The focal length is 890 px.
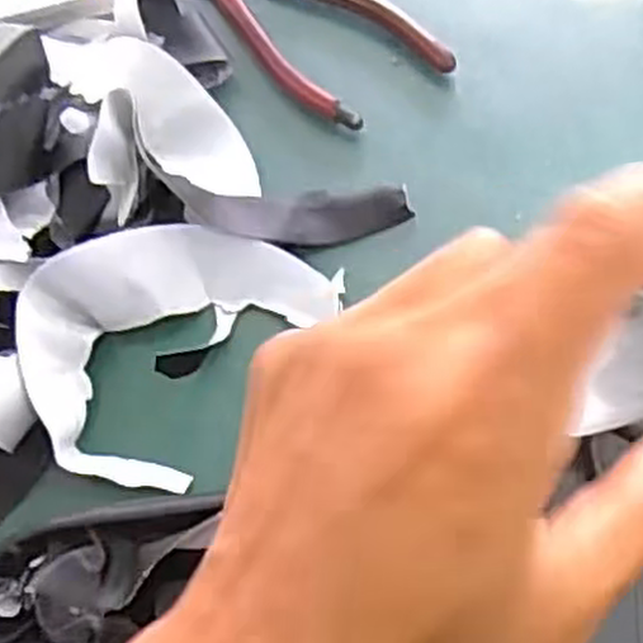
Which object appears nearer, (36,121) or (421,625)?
(421,625)

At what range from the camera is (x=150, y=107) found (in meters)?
0.38

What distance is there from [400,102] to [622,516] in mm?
254

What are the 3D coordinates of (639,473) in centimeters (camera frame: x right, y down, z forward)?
(6.3, 3.0, 17.2)

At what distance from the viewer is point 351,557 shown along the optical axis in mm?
147

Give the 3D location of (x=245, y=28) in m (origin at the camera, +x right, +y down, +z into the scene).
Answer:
(-0.033, -0.129, 0.400)

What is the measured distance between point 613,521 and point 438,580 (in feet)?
0.14

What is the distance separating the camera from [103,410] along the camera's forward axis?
340mm

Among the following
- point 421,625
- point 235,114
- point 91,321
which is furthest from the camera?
point 235,114

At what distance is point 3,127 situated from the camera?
14.03 inches

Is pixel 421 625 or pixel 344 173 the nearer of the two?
pixel 421 625

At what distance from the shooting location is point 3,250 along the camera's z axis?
1.144 ft

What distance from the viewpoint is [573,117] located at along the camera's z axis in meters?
0.36

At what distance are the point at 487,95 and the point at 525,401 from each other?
0.26 m

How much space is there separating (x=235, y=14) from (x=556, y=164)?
15.9cm

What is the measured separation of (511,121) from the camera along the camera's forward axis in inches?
14.52

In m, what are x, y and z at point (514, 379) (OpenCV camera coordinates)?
(0.031, 0.009, 0.142)

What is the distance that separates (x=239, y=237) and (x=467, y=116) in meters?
0.11

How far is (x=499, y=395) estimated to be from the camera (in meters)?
0.14

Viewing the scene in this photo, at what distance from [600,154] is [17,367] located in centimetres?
23.4

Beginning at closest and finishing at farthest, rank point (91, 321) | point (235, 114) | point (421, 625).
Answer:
point (421, 625) < point (91, 321) < point (235, 114)

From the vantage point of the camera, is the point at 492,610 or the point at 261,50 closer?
the point at 492,610

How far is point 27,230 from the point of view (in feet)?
1.17
